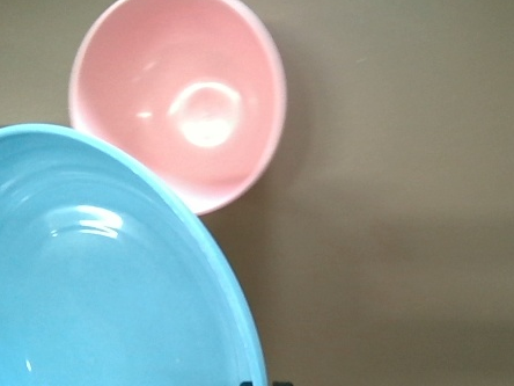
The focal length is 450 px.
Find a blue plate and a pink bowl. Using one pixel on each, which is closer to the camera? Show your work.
Blue plate: at (75, 328), depth: about 18.6 cm
Pink bowl: at (180, 89), depth: about 30.8 cm
Depths: 18.6 < 30.8
Closer to the camera: blue plate
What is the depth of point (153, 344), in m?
0.18
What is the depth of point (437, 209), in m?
0.30
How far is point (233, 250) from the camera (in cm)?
33.0
